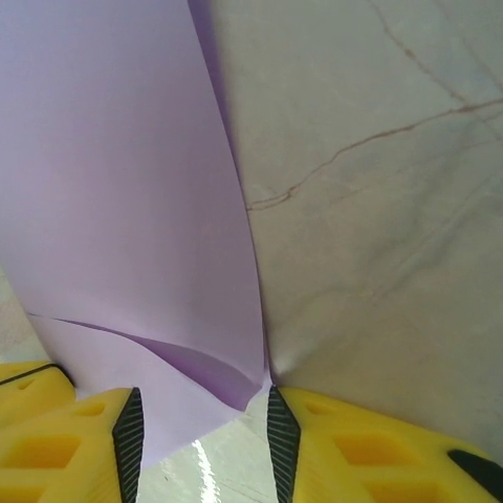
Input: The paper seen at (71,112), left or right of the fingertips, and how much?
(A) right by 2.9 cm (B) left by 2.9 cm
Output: B
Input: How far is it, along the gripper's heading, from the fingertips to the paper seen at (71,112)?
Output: 2.6 cm
